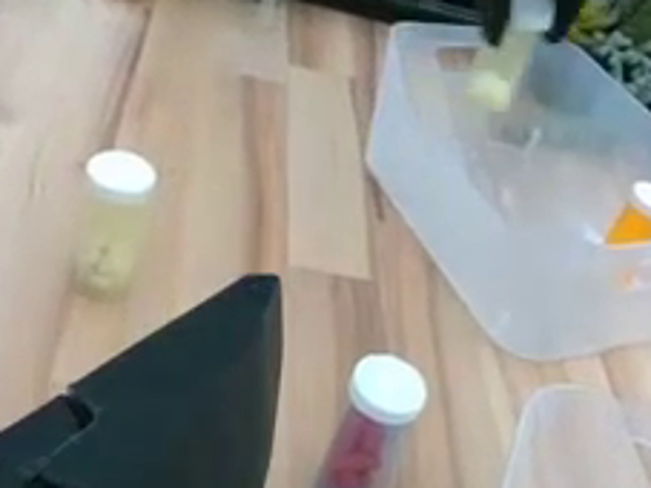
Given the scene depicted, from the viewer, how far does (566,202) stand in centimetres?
56.2

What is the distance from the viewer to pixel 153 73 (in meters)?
0.557

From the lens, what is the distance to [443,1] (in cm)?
73.9

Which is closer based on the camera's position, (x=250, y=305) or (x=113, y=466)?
(x=113, y=466)

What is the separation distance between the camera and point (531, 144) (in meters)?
0.572

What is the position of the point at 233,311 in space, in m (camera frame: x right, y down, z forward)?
(-0.009, 0.007, 0.096)

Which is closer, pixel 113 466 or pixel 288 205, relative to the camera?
pixel 113 466

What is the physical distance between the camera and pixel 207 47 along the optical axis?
0.601 metres

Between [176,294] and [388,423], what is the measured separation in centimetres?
13.7

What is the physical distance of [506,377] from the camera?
43.6 centimetres

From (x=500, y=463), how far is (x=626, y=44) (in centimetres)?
36.3

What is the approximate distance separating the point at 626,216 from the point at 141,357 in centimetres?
42.9

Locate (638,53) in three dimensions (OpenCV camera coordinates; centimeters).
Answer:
(22.3, -13.5, 63.2)

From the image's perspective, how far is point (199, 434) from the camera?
0.079m

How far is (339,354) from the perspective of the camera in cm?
41.9

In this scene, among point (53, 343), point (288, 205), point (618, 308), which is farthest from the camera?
point (288, 205)

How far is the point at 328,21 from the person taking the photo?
2.237 feet

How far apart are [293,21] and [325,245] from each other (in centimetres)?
25.1

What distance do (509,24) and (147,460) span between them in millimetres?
349

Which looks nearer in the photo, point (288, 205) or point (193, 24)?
point (288, 205)

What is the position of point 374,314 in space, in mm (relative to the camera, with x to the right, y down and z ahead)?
(24, 32, 445)

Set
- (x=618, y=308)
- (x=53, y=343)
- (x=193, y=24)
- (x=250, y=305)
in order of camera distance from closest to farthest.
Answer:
1. (x=250, y=305)
2. (x=53, y=343)
3. (x=618, y=308)
4. (x=193, y=24)

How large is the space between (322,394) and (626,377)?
0.163 metres
